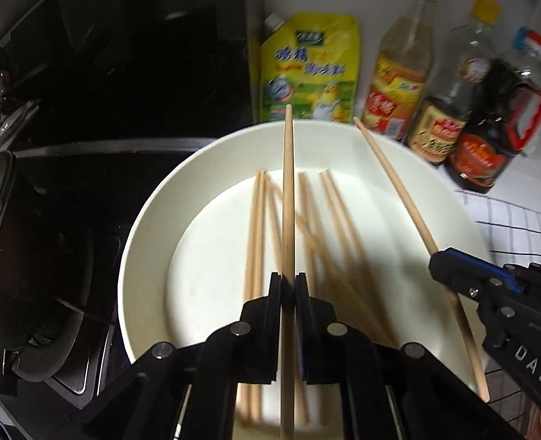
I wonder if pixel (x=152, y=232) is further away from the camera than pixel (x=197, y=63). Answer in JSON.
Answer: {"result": false}
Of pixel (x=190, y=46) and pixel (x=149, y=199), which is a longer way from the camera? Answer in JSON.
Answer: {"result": "pixel (x=190, y=46)"}
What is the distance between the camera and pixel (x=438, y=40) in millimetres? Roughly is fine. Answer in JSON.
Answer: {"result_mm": 183}
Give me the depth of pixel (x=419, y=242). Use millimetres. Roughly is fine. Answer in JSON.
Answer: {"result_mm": 220}
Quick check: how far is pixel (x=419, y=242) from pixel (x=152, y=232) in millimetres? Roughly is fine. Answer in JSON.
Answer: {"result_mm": 249}
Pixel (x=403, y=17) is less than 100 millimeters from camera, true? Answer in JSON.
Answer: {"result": false}
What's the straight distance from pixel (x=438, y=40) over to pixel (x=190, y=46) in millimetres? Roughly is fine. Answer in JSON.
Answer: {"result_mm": 279}
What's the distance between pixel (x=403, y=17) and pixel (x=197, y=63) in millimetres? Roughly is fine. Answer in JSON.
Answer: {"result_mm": 229}
